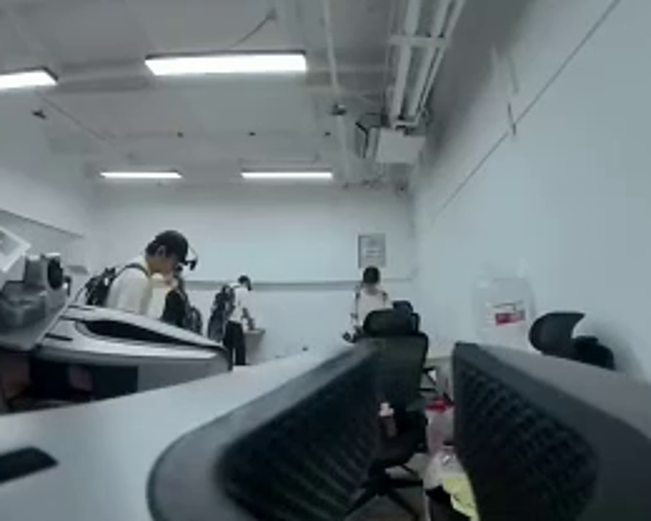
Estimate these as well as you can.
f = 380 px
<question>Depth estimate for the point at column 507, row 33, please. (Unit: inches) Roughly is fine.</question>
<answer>Approx. 69 inches</answer>
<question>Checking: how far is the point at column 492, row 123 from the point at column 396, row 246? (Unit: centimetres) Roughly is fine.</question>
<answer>Approx. 412 centimetres</answer>
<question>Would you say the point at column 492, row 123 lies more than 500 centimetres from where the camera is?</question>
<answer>No</answer>
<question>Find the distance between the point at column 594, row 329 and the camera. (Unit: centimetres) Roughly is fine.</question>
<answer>Approx. 126 centimetres</answer>
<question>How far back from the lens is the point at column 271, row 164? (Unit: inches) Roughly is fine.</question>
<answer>Approx. 235 inches</answer>
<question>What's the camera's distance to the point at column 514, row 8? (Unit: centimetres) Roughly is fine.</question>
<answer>Approx. 159 centimetres</answer>
